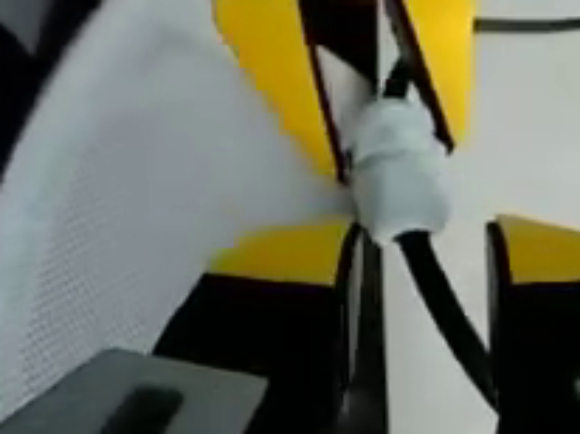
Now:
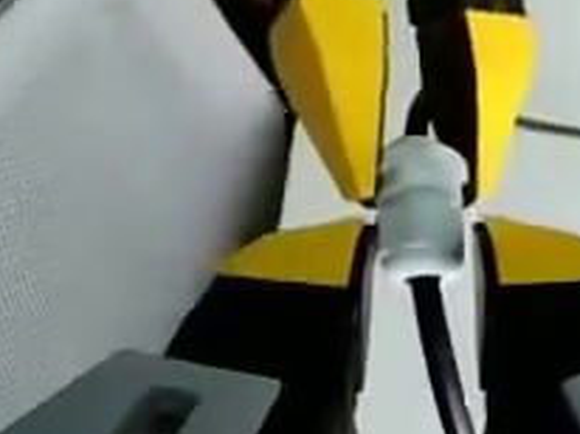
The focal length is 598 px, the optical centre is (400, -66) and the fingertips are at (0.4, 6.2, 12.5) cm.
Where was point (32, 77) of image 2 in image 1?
[95, 128]
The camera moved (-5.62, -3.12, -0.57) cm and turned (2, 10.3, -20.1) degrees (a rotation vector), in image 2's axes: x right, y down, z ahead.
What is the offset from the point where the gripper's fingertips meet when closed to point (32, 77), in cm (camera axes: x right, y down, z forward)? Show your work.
Match in image 1: (95, 128)
Lens distortion: large, but it has little effect on this depth
Corrected for the turn = (95, 128) rotated by (-2, -10.3, 20.1) degrees = (-120, 24)
Shift in x = -120 - 32 = -152 px
Pixels from centre = -120 - 400 = -520 px
Depth = (focal length * move right - pixels from centre * move ahead) / shift = (598 * (-5.62) - (-520) * (-0.57)) / (-152) = (-3360.76 - 296.4) / (-152) = -3657.16 / (-152) = 24.1 cm
Right of the camera ≈ -17.6 cm
Down from the camera ≈ 6.8 cm
From the fingertips = (right, down, depth) - fingertips = (-17.6, 6.8, 24.1) - (0.4, 6.2, 12.5) = (-18.0, 0.6, 11.6) cm
Is that point where the fingertips would close? no
